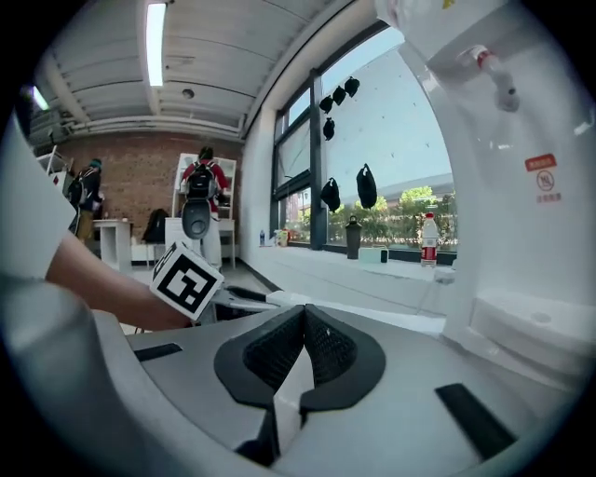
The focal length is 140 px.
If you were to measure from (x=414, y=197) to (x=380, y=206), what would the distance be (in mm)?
206

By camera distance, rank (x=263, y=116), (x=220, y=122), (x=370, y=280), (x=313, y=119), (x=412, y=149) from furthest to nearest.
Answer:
(x=220, y=122)
(x=263, y=116)
(x=313, y=119)
(x=412, y=149)
(x=370, y=280)

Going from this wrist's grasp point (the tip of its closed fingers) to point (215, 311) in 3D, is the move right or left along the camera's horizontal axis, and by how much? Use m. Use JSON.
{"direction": "left", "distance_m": 0.112}

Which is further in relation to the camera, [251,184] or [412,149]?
[251,184]

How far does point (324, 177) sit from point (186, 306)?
1211 mm

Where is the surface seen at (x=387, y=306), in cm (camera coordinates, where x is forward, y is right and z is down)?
(41.0, 27.9, 23.2)

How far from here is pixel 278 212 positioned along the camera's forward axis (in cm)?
188.6

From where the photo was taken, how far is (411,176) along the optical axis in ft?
2.029

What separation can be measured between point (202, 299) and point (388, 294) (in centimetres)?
49.9

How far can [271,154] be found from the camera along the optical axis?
1.877 metres

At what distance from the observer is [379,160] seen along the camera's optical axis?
760 millimetres

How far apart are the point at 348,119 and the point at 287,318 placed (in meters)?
1.341

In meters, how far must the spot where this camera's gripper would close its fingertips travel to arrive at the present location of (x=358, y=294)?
0.490

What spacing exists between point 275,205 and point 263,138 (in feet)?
3.454

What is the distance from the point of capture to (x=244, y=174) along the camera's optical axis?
7.545 ft

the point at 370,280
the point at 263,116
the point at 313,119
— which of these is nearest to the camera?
the point at 370,280

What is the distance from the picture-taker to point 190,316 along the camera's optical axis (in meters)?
0.125

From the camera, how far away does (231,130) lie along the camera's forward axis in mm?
2159

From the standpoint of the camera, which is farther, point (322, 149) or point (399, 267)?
point (322, 149)

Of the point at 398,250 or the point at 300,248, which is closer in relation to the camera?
the point at 398,250

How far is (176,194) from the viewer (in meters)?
1.840

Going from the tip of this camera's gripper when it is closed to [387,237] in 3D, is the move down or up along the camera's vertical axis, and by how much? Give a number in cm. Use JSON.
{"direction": "up", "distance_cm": 5.6}

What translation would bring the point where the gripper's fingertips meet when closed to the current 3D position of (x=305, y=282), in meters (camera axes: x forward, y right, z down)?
(0.687, 0.010, 0.209)

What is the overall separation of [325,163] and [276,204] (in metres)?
0.974

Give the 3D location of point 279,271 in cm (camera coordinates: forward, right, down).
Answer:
(106.5, -19.8, 26.4)

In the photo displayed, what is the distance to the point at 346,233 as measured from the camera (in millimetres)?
767

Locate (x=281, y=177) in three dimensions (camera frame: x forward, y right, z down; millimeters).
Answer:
(1721, -305, -777)
